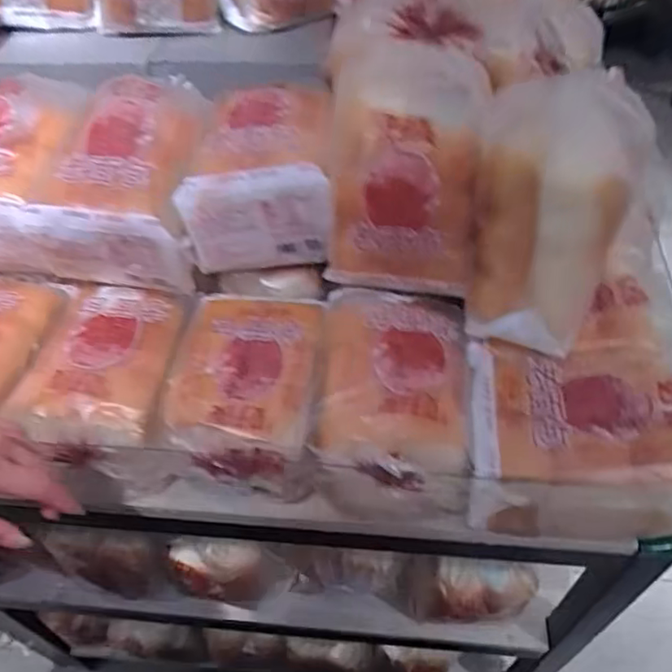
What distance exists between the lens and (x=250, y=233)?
56.4 cm

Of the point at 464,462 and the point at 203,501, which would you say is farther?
the point at 203,501

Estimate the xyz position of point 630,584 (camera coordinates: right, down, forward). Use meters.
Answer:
(0.290, 0.245, 0.574)

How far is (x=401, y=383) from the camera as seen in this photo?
502mm

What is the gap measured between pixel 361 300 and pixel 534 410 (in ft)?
0.63

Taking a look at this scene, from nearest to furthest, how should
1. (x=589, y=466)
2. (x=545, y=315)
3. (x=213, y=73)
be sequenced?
(x=589, y=466) → (x=545, y=315) → (x=213, y=73)

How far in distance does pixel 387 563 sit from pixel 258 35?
0.65 meters

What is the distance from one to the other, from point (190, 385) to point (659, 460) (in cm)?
39.5

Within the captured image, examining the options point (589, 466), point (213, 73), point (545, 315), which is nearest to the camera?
point (589, 466)

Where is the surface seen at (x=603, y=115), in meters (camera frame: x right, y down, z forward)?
(0.208, -0.172, 0.453)

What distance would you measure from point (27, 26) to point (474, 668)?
122.1 cm

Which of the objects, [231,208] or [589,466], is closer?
[589,466]

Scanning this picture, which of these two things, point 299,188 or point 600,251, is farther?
point 299,188

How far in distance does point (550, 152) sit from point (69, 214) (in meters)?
0.42

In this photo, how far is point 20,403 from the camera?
51.7 centimetres

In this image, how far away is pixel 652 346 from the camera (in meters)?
0.54

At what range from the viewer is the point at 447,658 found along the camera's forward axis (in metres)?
0.97

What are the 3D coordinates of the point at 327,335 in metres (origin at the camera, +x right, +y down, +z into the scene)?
(-0.008, 0.000, 0.557)

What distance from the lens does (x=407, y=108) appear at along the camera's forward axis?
509mm

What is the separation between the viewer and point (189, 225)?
1.840 ft

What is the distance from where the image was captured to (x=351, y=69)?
534 mm

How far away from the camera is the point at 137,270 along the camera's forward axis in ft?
1.87

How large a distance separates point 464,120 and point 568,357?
227 millimetres
